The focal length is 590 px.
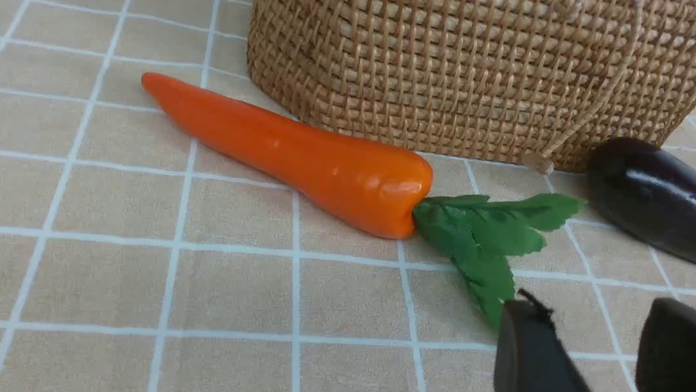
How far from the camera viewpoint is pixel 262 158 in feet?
0.86

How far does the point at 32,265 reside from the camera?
0.21 meters

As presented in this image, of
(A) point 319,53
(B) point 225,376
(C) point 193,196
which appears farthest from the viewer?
(A) point 319,53

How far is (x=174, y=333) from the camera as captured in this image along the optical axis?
0.21 meters

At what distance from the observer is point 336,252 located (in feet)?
0.83

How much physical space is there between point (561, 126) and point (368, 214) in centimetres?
13.4

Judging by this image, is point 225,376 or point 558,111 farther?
point 558,111

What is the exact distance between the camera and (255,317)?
0.728 ft

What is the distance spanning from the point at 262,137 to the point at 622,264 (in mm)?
189

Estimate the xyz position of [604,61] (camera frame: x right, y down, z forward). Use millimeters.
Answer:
(126, -66, 287)

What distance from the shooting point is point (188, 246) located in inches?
9.30

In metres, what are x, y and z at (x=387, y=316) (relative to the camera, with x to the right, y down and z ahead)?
(0.016, 0.048, 0.237)

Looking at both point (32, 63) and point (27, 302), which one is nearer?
point (27, 302)

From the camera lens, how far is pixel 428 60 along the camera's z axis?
0.917ft

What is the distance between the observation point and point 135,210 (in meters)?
0.24

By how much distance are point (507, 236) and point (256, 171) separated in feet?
0.38

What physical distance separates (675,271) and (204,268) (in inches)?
9.28

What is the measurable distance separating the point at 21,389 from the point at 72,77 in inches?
6.22

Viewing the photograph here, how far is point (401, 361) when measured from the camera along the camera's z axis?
0.22 metres

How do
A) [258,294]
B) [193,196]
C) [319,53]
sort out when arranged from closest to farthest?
[258,294] → [193,196] → [319,53]

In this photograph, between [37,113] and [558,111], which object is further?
[558,111]

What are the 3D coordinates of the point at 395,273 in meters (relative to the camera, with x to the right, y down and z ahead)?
(0.021, 0.033, 0.253)

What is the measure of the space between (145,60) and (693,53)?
0.908 ft
